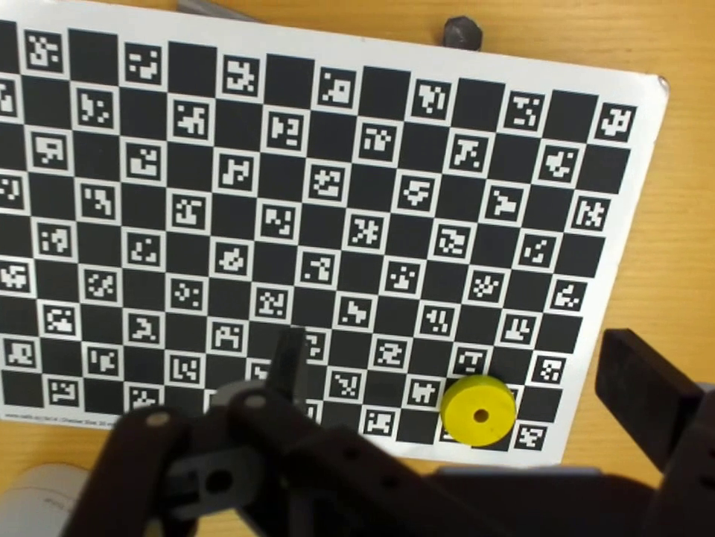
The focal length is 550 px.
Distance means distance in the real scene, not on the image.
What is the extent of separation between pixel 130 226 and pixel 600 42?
0.741 feet

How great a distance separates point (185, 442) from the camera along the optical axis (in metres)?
0.104

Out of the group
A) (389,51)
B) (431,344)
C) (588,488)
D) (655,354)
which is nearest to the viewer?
(588,488)

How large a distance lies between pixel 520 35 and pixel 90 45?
18.2 centimetres

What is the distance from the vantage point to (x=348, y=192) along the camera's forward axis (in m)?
0.243

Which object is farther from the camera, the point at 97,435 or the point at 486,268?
the point at 97,435

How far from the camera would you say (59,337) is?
0.864 ft

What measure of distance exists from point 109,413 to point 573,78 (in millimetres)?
269

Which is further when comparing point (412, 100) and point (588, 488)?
point (412, 100)

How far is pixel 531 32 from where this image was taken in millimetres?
243

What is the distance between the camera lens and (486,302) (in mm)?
261

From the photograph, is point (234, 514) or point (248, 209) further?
point (234, 514)

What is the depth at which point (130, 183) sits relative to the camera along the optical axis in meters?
0.240

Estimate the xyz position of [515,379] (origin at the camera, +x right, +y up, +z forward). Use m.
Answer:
(0.079, -0.056, 0.275)

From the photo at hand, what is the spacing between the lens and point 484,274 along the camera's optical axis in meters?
0.257

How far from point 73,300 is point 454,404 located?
189 millimetres

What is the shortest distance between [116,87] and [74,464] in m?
0.199

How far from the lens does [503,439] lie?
11.29 inches

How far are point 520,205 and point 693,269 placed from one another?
4.01 inches

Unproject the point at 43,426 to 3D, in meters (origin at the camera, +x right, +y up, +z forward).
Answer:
(-0.166, -0.084, 0.286)

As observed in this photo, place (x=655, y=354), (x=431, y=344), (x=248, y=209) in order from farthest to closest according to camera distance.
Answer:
(x=431, y=344)
(x=248, y=209)
(x=655, y=354)

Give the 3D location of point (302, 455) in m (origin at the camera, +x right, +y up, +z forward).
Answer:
(-0.009, -0.031, 0.091)

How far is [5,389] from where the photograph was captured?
0.891 feet
